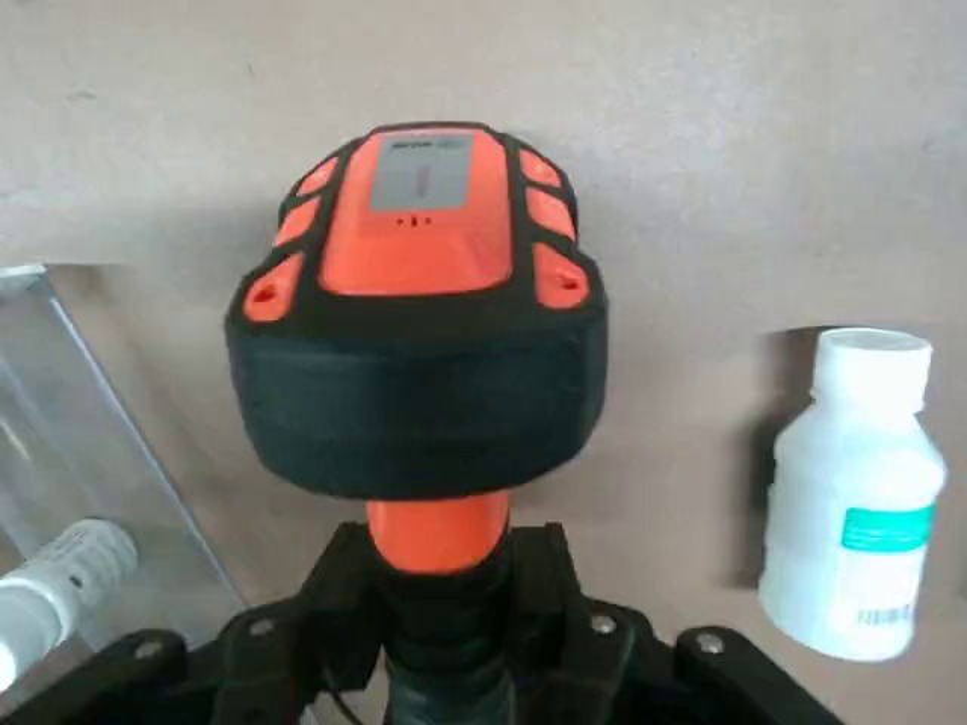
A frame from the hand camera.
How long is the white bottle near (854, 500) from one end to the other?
104 millimetres
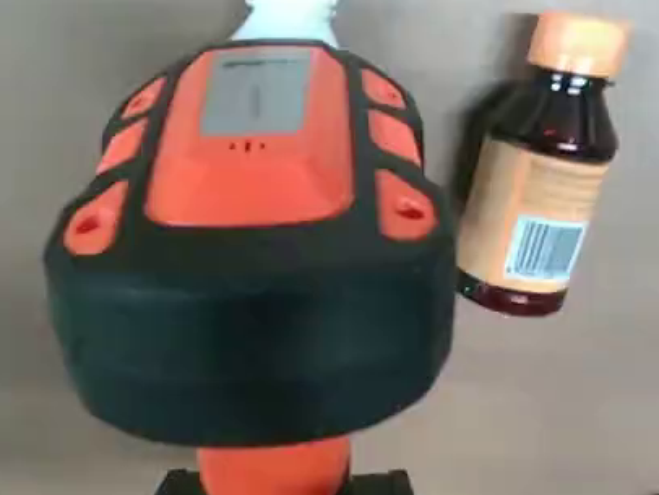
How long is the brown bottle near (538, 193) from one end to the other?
99 millimetres
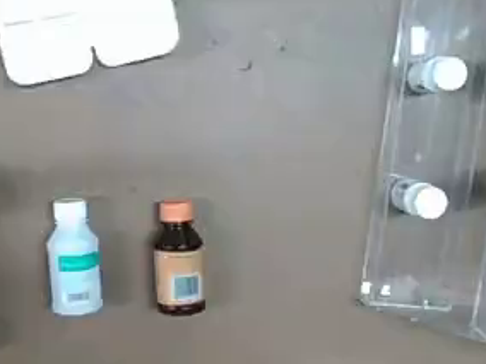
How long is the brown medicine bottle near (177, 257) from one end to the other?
100 millimetres
